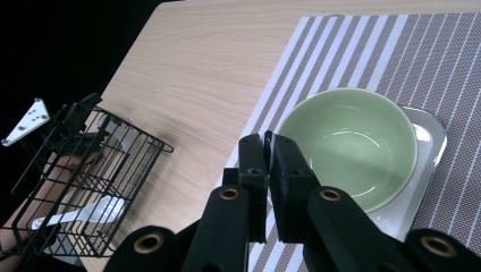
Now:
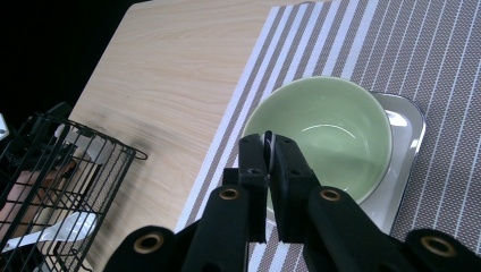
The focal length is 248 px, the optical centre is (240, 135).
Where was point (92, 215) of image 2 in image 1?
[121, 201]
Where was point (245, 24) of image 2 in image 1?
[274, 31]
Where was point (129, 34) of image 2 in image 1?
[157, 32]
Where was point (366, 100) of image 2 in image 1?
[395, 112]
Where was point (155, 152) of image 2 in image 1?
[181, 146]
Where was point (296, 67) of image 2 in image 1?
[323, 76]
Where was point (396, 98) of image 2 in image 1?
[420, 112]
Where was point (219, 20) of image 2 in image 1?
[248, 26]
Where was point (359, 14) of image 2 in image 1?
[387, 30]
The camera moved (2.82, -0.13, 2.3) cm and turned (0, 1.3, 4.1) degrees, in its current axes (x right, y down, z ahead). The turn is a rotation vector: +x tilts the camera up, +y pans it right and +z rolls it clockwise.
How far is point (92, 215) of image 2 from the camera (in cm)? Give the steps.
Same point in image 1: (121, 201)
Lens distortion: small
Without the rotation = (121, 201) rotated by (0, -1.3, -4.1) degrees = (119, 210)
Shift in x = 119 − 92 = 27 px
Pixels from centre = 119 − 240 = -121 px
Depth = (focal length × move right − pixels from centre × move ahead) ÷ shift = (248 × 2.82 − (-121) × 2.3) ÷ 27 = (699.36 − (-278.3)) ÷ 27 = 977.66 ÷ 27 = 36.2 cm
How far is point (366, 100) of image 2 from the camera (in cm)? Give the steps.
Same point in image 1: (395, 112)
Lens distortion: small
Without the rotation = (395, 112) rotated by (0, -1.3, -4.1) degrees = (385, 102)
Shift in x = 385 − 366 = 19 px
Pixels from centre = 385 − 240 = 145 px
Depth = (focal length × move right − pixels from centre × move ahead) ÷ shift = (248 × 2.82 − 145 × 2.3) ÷ 19 = (699.36 − 333.5) ÷ 19 = 365.86 ÷ 19 = 19.3 cm
